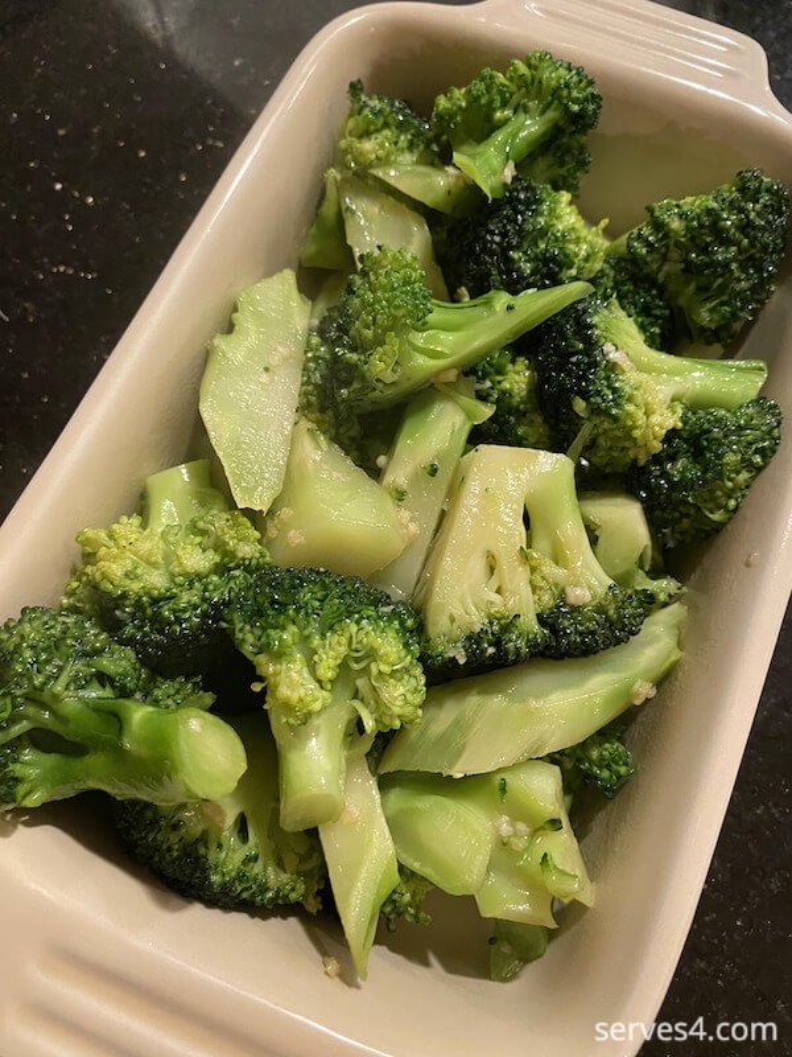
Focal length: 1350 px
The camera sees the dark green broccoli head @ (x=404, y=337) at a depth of 30.0 cm.
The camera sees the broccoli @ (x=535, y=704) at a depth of 29.3 cm.
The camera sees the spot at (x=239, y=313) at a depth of 31.3 cm.
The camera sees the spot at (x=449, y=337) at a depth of 30.6 cm.
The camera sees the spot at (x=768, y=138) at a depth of 32.4 cm.
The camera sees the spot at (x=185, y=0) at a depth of 42.8 cm.
